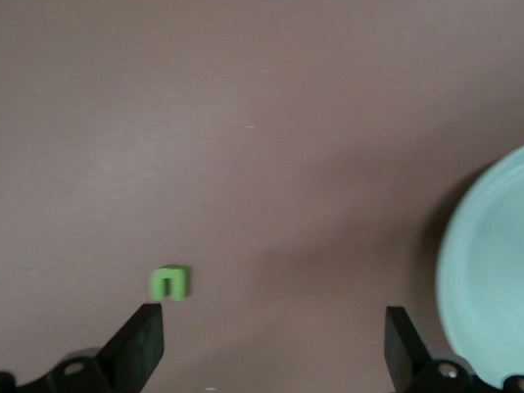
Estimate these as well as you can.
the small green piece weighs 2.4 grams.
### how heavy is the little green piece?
2.4 grams

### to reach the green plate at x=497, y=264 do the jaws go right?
yes

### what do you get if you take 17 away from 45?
45 minus 17 is 28.

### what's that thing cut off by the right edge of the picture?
a round, pale teal dish or plate

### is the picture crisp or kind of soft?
a bit soft and grainy

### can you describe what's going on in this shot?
a camera looks down at a mostly bare, brownish surface, with two black gripper fingers poking in from the bottom. there's a small green arch-shaped piece near the left finger and part of a round, pale teal dish on the right.

